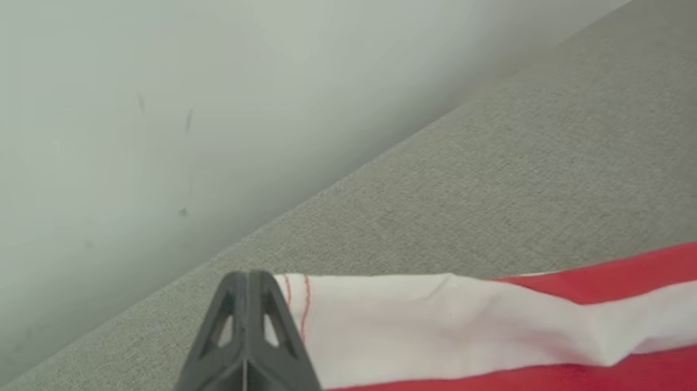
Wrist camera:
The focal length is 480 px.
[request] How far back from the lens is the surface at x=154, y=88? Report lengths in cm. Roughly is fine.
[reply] Around 33 cm.
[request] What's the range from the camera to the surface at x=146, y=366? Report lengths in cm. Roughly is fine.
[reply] Around 22 cm.
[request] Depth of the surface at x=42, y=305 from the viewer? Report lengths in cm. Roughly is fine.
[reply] Around 36 cm.
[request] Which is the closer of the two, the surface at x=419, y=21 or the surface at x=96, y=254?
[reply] The surface at x=96, y=254.
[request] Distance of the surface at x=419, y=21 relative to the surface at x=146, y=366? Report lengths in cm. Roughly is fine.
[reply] Around 41 cm.
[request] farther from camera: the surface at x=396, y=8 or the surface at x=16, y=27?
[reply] The surface at x=396, y=8.
